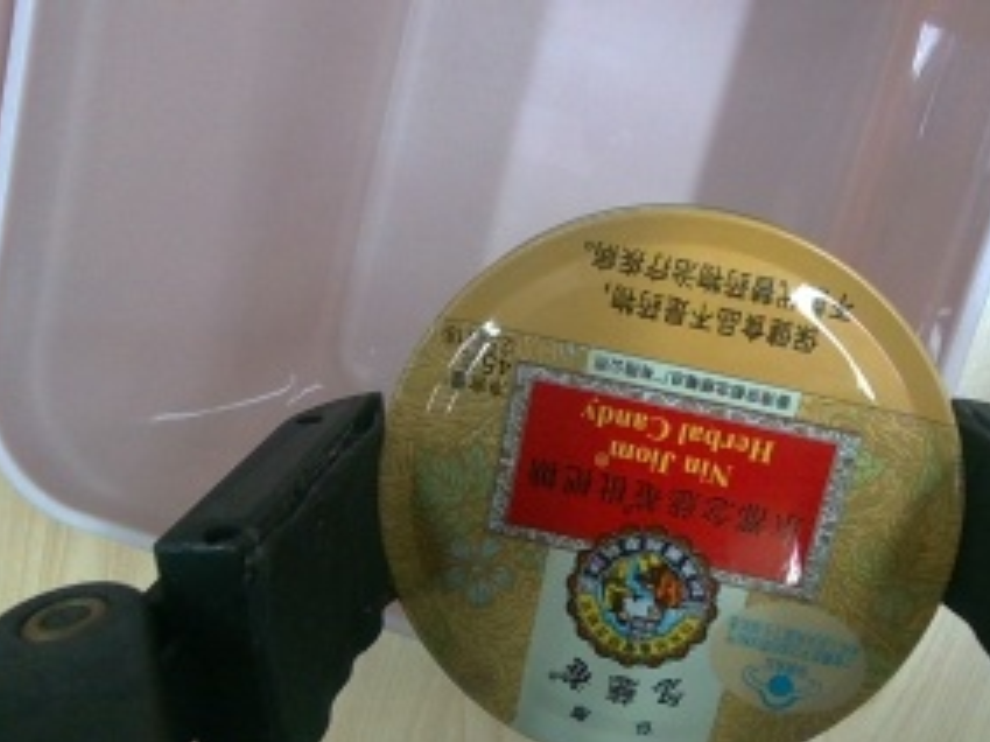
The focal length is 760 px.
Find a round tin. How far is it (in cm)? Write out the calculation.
Position in the image: (669, 467)
Endpoints: (383, 488), (956, 488)
Span in the image = 956 - 383 = 573 px
Actual span ~ 6.7 cm
Depth = focal length * actual span / span in the image = 760 * 6.7 / 573 = 8.9 cm
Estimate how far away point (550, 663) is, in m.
0.09
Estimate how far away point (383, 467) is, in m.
0.09
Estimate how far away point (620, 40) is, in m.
0.23
